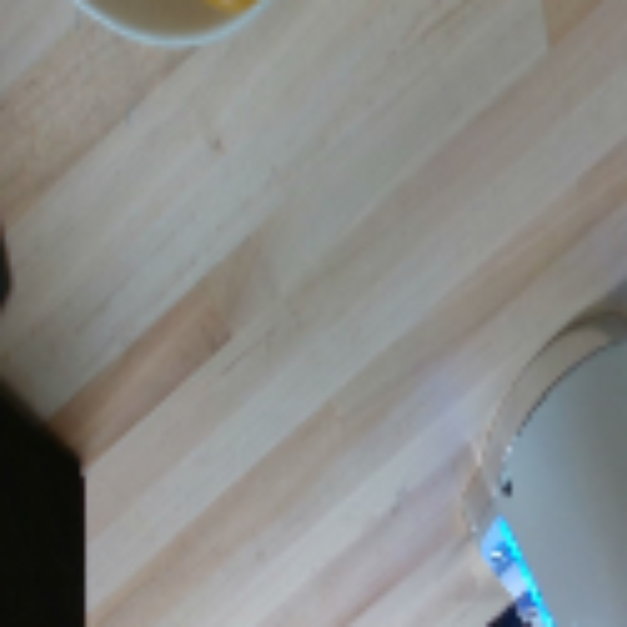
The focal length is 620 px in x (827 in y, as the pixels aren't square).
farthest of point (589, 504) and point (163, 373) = Point (589, 504).
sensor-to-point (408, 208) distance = 13.0 inches.
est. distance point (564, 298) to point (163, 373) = 9.8 inches.
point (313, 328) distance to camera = 13.6 inches.
